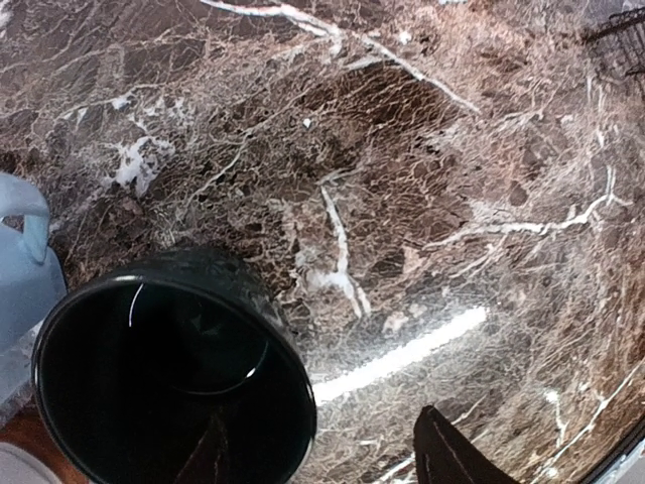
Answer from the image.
### Relative to my fingertips, how far to the side is the dark green mug (millimeters)?
left by 76

### Robot self-check: advance 100 mm in gripper direction; still short of the dark green mug?
nope

